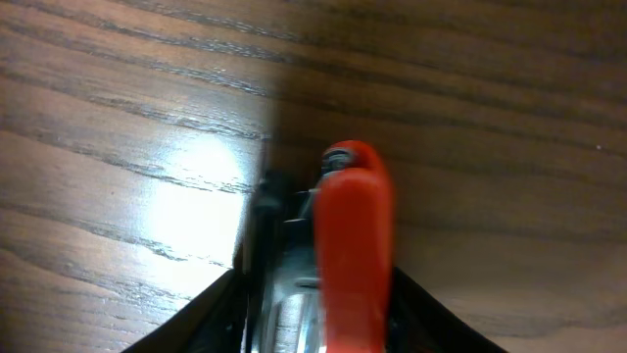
**Question:** How far away from the viewer does the point at 528,322 sit? Roughly is fine. Use a full sentence.
**Answer:** In camera coordinates, the point at 528,322 has a depth of 10 cm.

**Question:** Distance between the point at 530,143 and the point at 51,238 please
Roughly is fine. Use a full sentence.
**Answer:** The 3D distance between the point at 530,143 and the point at 51,238 comes to 14 cm.

**Question:** Can you estimate how far the point at 528,322 is from the point at 116,334? Roughly is fine. Use a full sentence.
**Answer:** The distance of the point at 116,334 from the point at 528,322 is about 14 cm.

**Question:** Say which is nearer to the lens: the point at 373,214 or the point at 51,238. Use a full sentence.
**Answer:** Of the point at 373,214 and the point at 51,238, the shallower in depth is the point at 373,214.

